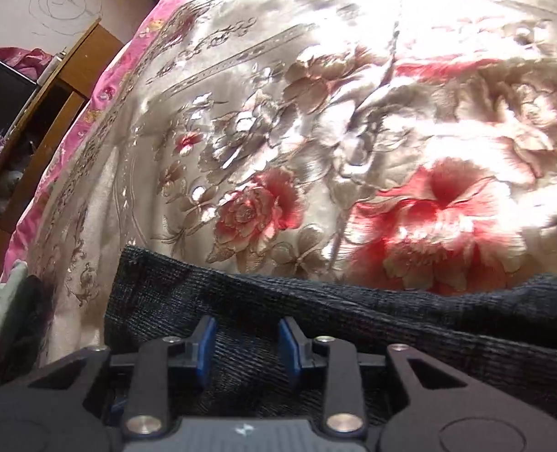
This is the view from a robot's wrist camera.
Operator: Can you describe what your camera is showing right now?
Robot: My gripper is over a dark, folded piece of clothing lying on a shiny bedspread with red and beige flowers, with some wooden furniture off to the upper left.
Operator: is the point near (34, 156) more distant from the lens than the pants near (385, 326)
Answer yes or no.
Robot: Yes
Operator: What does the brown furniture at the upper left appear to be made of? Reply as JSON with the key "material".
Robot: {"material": "wood"}
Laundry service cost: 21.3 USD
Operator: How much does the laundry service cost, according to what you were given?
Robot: 21.3 USD
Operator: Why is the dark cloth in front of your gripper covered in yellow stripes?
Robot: It isn't; it's plain dark fabric.
